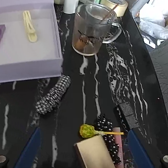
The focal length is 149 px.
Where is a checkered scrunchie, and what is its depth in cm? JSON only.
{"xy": [53, 97], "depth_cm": 26.8}
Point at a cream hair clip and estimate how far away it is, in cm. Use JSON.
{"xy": [30, 27], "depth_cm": 36.1}
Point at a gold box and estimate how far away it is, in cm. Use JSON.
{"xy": [99, 165], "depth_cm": 21.4}
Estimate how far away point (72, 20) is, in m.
0.44
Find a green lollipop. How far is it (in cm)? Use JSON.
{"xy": [87, 130], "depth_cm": 25.4}
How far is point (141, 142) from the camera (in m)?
0.09
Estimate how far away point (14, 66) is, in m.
0.26
